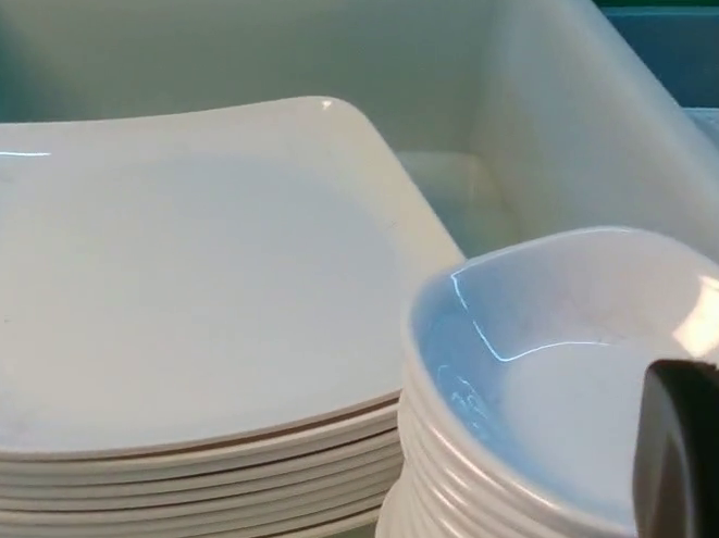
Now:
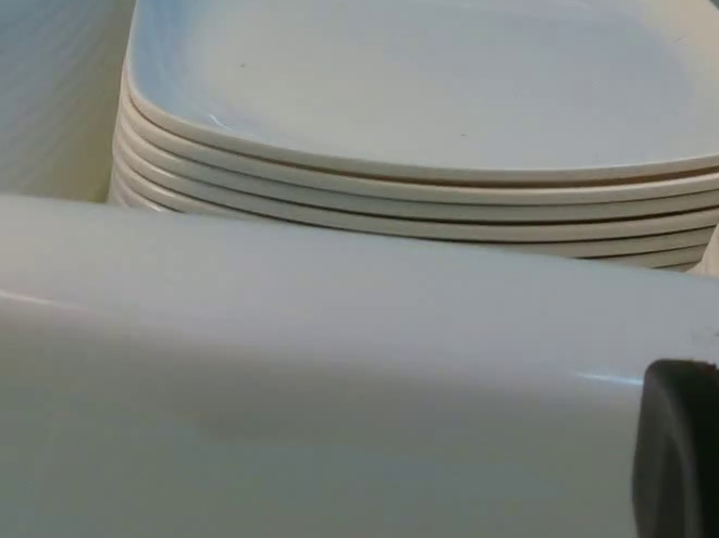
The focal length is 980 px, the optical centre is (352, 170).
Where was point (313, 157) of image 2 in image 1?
[66, 453]
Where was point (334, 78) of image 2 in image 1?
[89, 325]
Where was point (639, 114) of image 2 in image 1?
[354, 325]
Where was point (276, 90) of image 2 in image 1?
[36, 351]
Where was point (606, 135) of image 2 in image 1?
[326, 355]
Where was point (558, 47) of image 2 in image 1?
[290, 249]
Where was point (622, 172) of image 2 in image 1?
[332, 411]
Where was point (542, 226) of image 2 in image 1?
[272, 466]
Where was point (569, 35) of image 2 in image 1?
[300, 232]
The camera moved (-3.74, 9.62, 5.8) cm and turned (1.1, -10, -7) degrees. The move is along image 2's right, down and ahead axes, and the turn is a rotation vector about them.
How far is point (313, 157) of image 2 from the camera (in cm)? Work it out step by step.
Match in image 1: (66, 453)
Lens distortion: small
Corrected for the turn = (66, 453) rotated by (-1.1, 10, 7) degrees = (211, 437)
Parallax in y = 437 - 157 = 280 px
Pixels from centre = 437 - 170 = 267 px
Depth = (focal length * move down - pixels from centre * move ahead) / parallax = (980 * 9.62 - 267 * 5.8) / 280 = (9427.6 - 1548.6) / 280 = 7879 / 280 = 28.1 cm
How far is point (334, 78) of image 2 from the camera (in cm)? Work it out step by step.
Match in image 1: (89, 325)
Lens distortion: small
Corrected for the turn = (89, 325) rotated by (-1.1, 10, 7) degrees = (248, 317)
Parallax in y = 317 - 78 = 239 px
Pixels from centre = 317 - 170 = 147 px
Depth = (focal length * move down - pixels from centre * move ahead) / parallax = (980 * 9.62 - 147 * 5.8) / 239 = (9427.6 - 852.6) / 239 = 8575 / 239 = 35.9 cm
